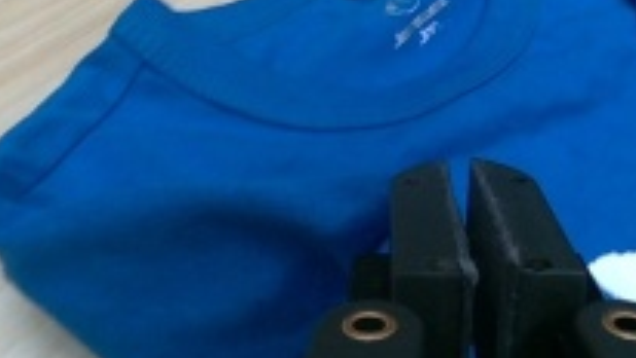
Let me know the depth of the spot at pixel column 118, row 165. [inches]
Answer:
Depth: 7 inches.
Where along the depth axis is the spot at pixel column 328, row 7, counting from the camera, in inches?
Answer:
About 8 inches from the camera.
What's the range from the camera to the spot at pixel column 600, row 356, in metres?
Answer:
About 0.06 metres.
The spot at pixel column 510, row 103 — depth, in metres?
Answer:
I'd say 0.19 metres.
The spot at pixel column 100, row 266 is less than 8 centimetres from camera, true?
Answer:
nope
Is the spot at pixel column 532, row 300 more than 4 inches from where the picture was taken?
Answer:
nope
